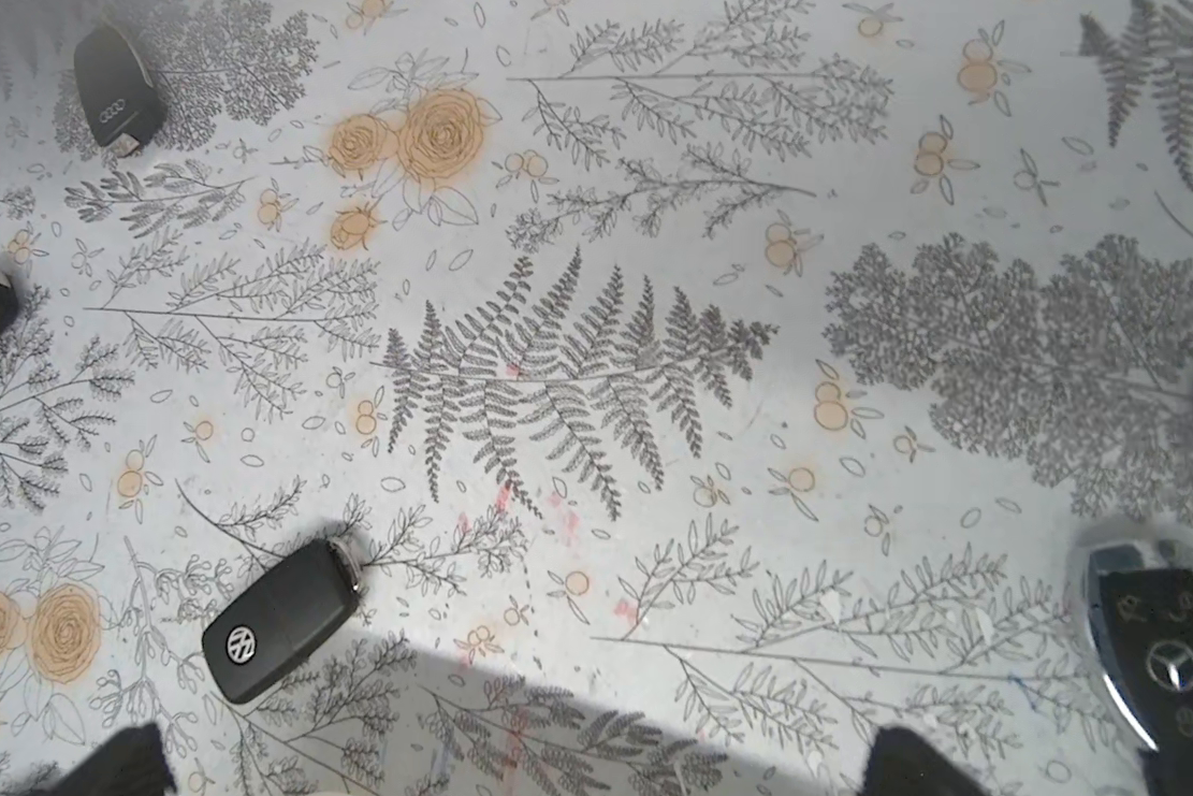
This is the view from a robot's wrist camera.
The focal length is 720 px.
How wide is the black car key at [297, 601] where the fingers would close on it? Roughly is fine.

Probably around 3 cm.

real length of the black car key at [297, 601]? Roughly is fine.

I'd guess 7 cm.

